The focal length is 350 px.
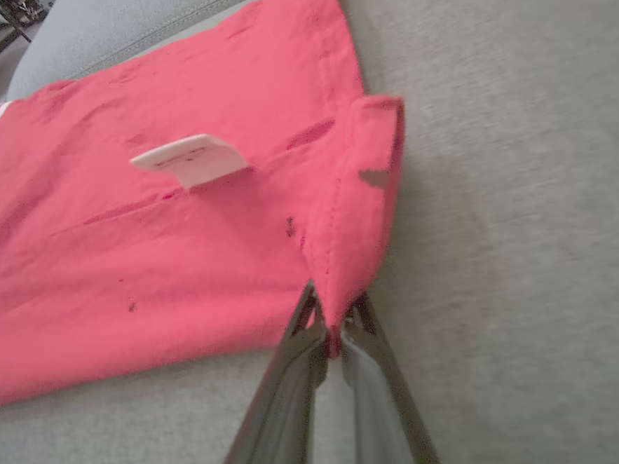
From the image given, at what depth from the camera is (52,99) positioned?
0.265m

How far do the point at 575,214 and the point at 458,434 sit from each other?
7.4 cm

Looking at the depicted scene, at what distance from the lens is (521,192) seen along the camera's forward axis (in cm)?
11.0

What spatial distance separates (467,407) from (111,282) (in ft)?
0.444

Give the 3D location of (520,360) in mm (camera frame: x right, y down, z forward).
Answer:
(57, 35, 87)

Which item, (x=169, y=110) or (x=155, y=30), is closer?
(x=169, y=110)

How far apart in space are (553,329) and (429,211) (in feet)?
0.168

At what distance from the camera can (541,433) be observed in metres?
0.079

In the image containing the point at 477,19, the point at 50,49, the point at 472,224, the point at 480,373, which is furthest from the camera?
the point at 50,49

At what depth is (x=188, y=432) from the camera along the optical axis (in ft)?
0.359

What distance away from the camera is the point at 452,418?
0.284 feet

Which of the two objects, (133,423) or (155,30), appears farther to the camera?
(155,30)

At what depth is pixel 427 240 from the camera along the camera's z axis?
112 mm

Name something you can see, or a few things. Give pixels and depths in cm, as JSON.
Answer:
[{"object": "white tag", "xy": [191, 160], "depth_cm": 13.4}, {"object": "grey cushion", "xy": [582, 187], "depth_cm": 10.4}]

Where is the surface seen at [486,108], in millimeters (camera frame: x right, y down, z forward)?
(68, -47, 131)

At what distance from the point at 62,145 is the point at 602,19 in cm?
27.1

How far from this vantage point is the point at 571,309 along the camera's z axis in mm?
89

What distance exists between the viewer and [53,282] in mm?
152
